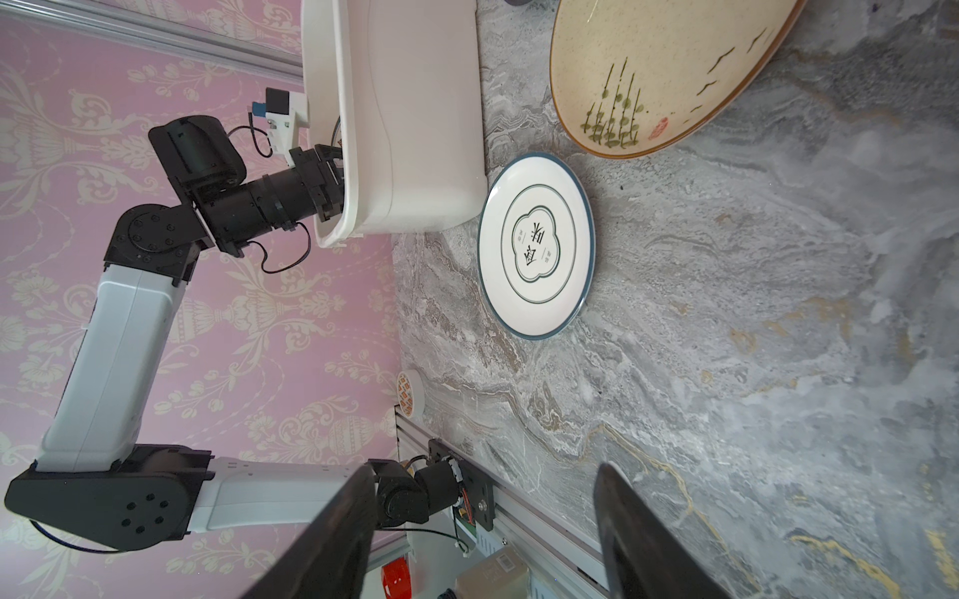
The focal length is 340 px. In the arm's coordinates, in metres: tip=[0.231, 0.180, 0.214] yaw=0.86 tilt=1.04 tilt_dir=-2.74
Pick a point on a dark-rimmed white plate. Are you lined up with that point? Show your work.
Dark-rimmed white plate: at (537, 246)
Spot straight below the gripper: (763, 368)
Gap right in the image ≈ -0.196 m
Gap up in the image ≈ 0.078 m
Image right, in the arm's axes = (cos(yaw), sin(yaw)) = (cos(0.86), sin(0.86)) = (0.652, 0.758)
Image up, in the arm's axes = (-sin(yaw), cos(yaw)) = (-0.758, 0.652)
Move = gap right × image right + gap up × image up = -0.196 × (0.652, 0.758) + 0.078 × (-0.758, 0.652) = (-0.187, -0.098) m
New position = tip + move = (0.231, 0.180) + (-0.187, -0.098) = (0.044, 0.082) m
Length of the move = √((-0.187)² + (-0.098)²) = 0.211 m
Lined up (within 0.02 m)? 0.211 ≥ 0.02, so no
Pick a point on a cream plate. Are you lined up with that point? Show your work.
Cream plate: at (670, 68)
Spot straight below the gripper: (763, 368)
Gap right in the image ≈ -0.059 m
Gap up in the image ≈ 0.188 m
Image right, in the arm's axes = (cos(yaw), sin(yaw)) = (cos(0.86), sin(0.86)) = (0.652, 0.758)
Image up, in the arm's axes = (-sin(yaw), cos(yaw)) = (-0.758, 0.652)
Move = gap right × image right + gap up × image up = -0.059 × (0.652, 0.758) + 0.188 × (-0.758, 0.652) = (-0.181, 0.078) m
New position = tip + move = (0.231, 0.180) + (-0.181, 0.078) = (0.050, 0.258) m
Length of the move = √((-0.181)² + 0.078²) = 0.197 m
Lined up (within 0.02 m)? 0.197 ≥ 0.02, so no
